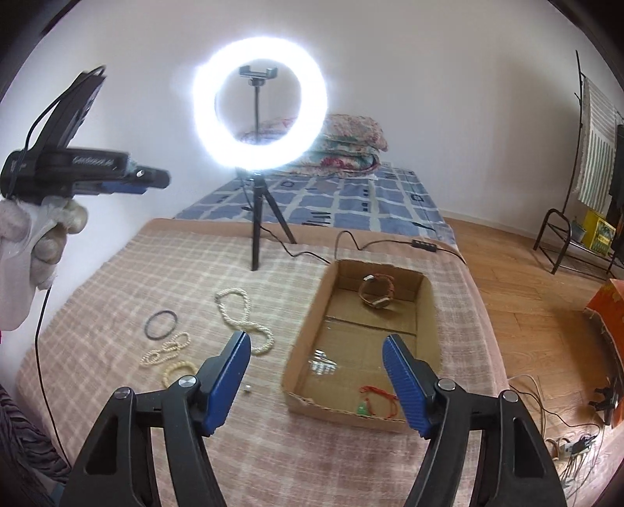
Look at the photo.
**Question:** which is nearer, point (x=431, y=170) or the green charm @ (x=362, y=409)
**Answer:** The green charm @ (x=362, y=409)

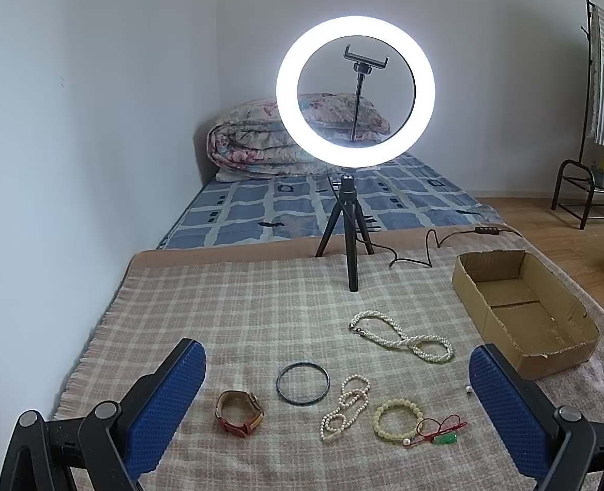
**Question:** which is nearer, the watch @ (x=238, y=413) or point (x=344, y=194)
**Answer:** The watch @ (x=238, y=413)

